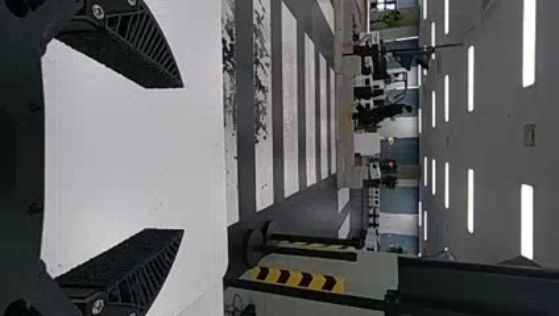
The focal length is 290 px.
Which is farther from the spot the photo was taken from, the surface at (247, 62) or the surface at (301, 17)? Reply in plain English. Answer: Ranking the surface at (247, 62) and the surface at (301, 17) by depth, the farther comes out as the surface at (301, 17).
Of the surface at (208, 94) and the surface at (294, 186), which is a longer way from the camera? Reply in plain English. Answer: Comparing how far the surface at (208, 94) and the surface at (294, 186) are from the camera, the farther is the surface at (294, 186).
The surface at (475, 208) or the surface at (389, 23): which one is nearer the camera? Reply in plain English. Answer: In this photo, of the surface at (475, 208) and the surface at (389, 23), the one closer to the camera is the surface at (475, 208).
